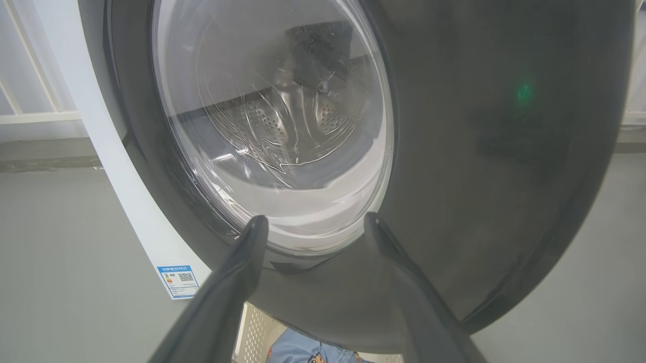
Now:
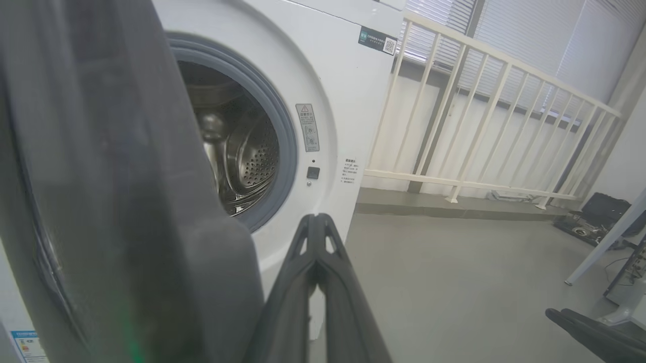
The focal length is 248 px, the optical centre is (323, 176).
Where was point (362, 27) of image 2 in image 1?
out of view
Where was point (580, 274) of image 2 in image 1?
out of view
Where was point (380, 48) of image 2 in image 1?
out of view
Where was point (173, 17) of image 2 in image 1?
out of view
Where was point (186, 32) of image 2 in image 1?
out of view
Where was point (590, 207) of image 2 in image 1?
out of view
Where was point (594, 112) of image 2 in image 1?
out of view
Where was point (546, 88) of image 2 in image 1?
out of view
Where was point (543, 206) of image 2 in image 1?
out of view
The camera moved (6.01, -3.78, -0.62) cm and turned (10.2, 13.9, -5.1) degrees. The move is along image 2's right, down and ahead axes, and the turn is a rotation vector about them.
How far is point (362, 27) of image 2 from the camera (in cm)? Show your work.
Match in image 1: out of view, so can't triangulate
Depth ≈ 34.8 cm
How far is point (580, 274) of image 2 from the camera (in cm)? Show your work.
Match in image 1: out of view, so can't triangulate
Depth ≈ 102.1 cm
